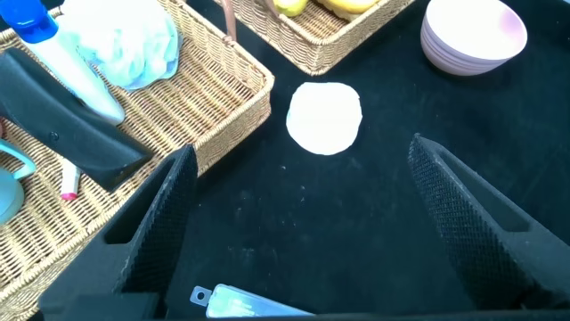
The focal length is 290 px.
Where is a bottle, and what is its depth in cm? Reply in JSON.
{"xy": [27, 17], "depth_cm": 23.4}
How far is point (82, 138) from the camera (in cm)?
30.1
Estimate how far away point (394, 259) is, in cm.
33.6
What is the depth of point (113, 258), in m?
0.070
